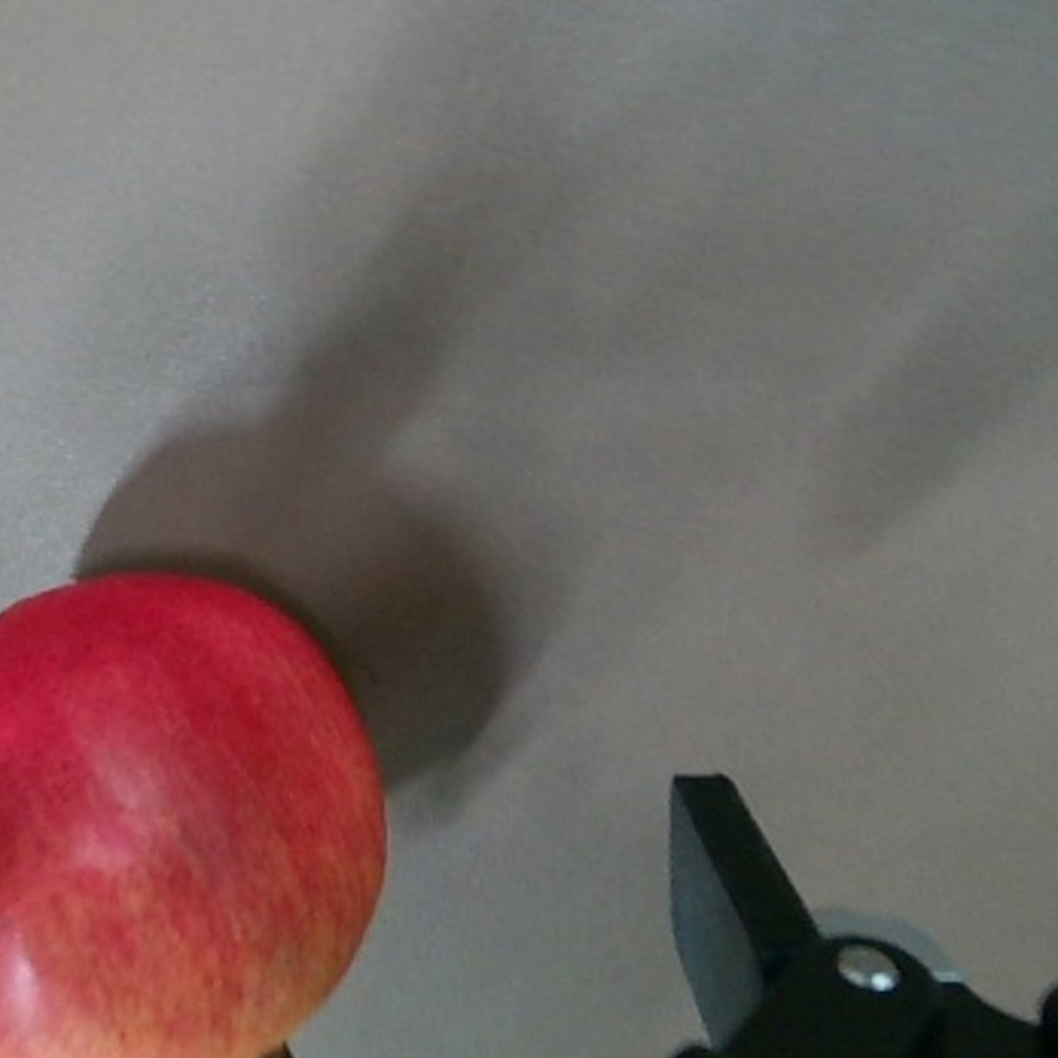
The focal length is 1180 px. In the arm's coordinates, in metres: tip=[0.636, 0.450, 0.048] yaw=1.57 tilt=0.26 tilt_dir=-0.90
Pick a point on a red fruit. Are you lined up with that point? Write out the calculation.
Red fruit: at (157, 742)
Spot straight below the gripper: (326, 803)
Offset right in the image ≈ -0.019 m
Offset up in the image ≈ 0.016 m
Image right, in the arm's axes = (cos(yaw), sin(yaw)) = (cos(1.57), sin(1.57)) = (0.001, 1.000)
Image up, in the arm's axes = (-sin(yaw), cos(yaw)) = (-1.000, 0.001)
Move = offset right · image right + offset up · image up = -0.019 · (0.001, 1.000) + 0.016 · (-1.000, 0.001) = (-0.016, -0.019) m
New position = tip + move = (0.636, 0.450) + (-0.016, -0.019) = (0.620, 0.431) m
Distance to move = √((-0.016)² + (-0.019)²) = 0.025 m
Lined up (within 0.02 m)? 0.025 ≥ 0.02, so no
